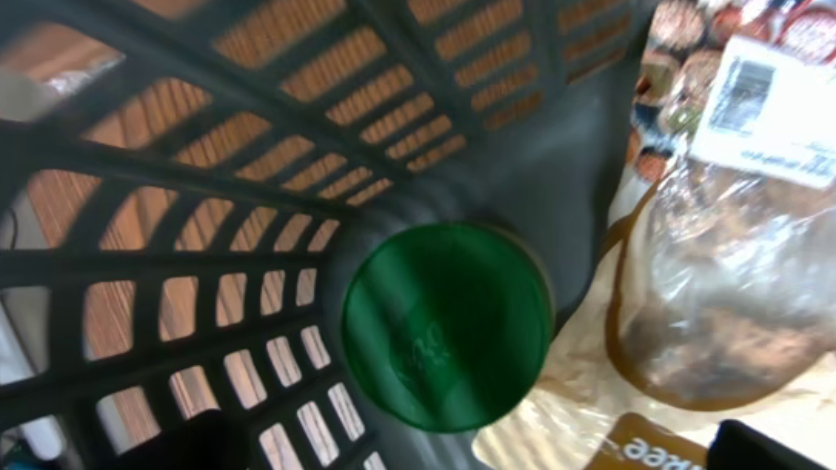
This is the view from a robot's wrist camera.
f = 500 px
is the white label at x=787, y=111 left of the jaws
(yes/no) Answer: no
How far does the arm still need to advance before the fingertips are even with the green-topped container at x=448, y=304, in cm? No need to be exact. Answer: Around 6 cm to go.
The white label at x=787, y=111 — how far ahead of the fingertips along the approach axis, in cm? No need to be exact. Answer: Approx. 10 cm.
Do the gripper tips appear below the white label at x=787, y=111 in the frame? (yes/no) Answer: Yes.
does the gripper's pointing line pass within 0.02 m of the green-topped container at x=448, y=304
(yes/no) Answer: yes
